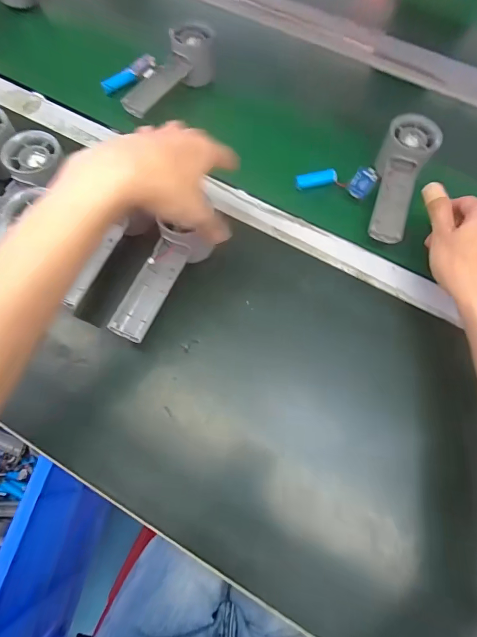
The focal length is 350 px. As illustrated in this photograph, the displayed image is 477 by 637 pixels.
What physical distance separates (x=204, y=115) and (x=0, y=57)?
0.383 meters

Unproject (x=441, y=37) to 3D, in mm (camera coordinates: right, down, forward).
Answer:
(532, -736, 916)

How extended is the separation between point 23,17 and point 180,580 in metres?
0.837

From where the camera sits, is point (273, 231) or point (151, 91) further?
point (151, 91)

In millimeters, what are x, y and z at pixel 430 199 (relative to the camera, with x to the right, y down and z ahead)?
(192, -119, 350)

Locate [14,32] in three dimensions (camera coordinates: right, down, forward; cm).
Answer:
(-35.9, -45.8, 56.0)

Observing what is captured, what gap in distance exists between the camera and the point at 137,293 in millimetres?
342

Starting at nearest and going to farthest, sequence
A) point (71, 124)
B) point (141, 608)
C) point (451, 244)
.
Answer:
point (451, 244) → point (141, 608) → point (71, 124)

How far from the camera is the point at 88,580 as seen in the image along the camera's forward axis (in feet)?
2.082

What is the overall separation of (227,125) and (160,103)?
0.097 m

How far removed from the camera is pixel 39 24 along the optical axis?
56.2cm

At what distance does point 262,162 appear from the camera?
0.524 meters

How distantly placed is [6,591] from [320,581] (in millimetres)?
367

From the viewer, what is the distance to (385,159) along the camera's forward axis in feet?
1.372

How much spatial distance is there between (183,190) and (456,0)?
1083mm

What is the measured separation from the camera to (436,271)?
0.330m

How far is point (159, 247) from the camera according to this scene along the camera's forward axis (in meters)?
0.357

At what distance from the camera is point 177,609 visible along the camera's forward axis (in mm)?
387

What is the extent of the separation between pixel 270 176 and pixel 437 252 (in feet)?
0.939

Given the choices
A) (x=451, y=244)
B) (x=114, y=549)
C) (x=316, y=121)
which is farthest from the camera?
(x=114, y=549)

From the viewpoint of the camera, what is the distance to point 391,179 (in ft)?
1.342

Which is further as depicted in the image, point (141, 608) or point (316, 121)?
point (316, 121)
